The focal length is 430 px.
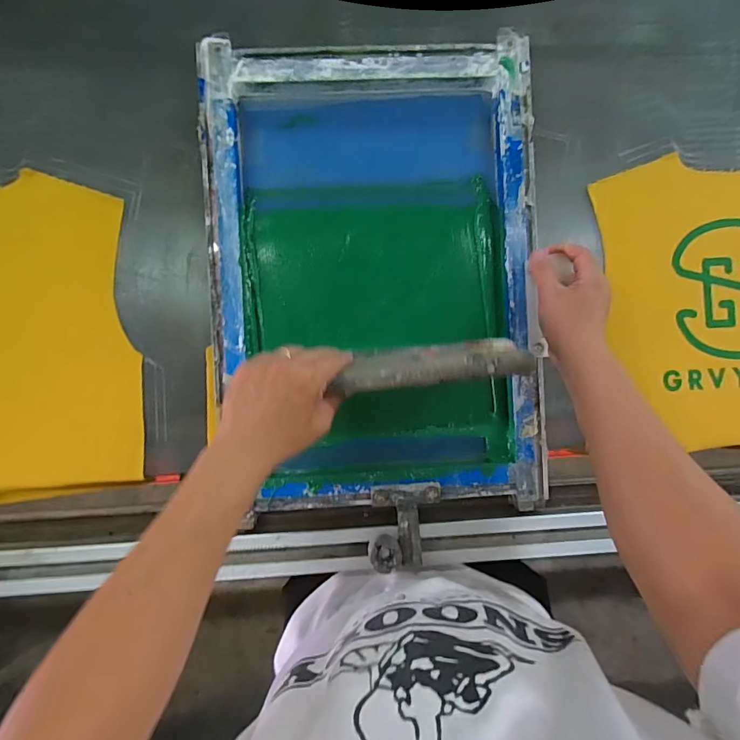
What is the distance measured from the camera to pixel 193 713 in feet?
4.282

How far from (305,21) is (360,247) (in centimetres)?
34.3

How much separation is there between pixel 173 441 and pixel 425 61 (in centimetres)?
56.1

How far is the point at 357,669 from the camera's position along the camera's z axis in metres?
0.316

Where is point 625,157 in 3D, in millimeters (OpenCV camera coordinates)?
(342, -284, 573)

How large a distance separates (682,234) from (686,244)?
0.014 m

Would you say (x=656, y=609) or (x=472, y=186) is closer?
(x=656, y=609)

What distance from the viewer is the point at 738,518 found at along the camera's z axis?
1.007ft

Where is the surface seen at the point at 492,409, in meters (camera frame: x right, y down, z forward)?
(0.157, 0.051, 0.551)

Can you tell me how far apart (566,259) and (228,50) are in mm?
464

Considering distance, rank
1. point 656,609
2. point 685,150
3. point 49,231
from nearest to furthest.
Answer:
point 656,609
point 685,150
point 49,231

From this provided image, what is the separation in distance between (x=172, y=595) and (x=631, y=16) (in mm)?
863

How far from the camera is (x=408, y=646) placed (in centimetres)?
32.9

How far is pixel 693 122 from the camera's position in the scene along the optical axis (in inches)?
22.63

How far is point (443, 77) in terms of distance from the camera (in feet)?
1.712

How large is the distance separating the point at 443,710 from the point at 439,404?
1.057 ft

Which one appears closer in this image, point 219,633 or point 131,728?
point 131,728

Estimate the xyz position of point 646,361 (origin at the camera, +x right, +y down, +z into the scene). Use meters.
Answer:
(0.372, -0.012, 0.576)

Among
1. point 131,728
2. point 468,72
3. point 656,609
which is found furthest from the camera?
point 468,72

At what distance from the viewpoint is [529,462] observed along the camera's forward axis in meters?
0.533

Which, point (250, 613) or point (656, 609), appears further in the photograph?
point (250, 613)

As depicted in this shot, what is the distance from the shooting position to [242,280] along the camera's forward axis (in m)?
0.513

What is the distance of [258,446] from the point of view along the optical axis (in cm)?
35.4
